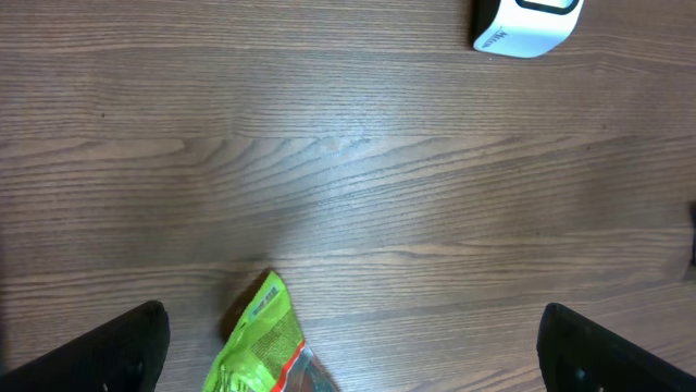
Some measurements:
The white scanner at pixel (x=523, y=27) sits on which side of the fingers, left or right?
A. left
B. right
B. right
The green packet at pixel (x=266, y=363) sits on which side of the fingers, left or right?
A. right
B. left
B. left
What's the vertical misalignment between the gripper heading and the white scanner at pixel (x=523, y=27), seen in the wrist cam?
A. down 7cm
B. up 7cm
B. up 7cm
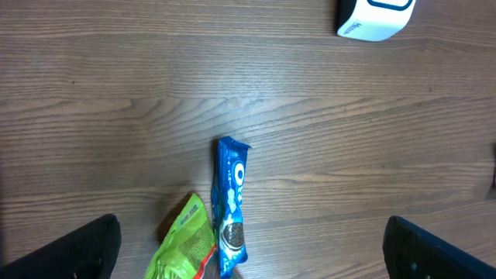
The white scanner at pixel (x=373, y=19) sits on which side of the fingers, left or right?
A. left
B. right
B. right
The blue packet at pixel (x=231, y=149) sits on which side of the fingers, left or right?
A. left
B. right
A. left
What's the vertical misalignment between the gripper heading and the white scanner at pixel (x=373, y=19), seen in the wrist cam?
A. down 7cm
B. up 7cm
B. up 7cm
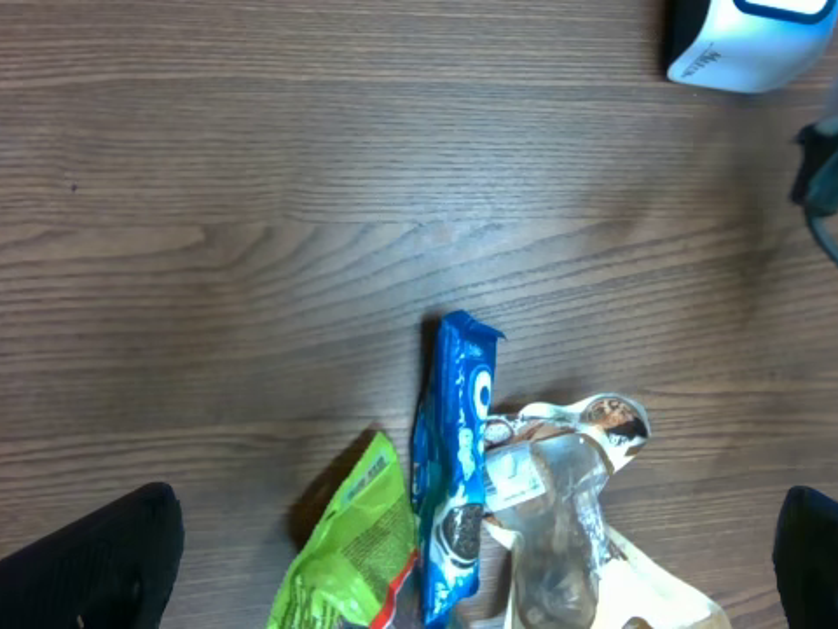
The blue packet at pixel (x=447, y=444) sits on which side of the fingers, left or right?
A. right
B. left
B. left
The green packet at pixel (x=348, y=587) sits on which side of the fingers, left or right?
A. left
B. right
A. left
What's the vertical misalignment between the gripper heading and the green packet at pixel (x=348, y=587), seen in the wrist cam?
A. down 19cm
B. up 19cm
A. down 19cm
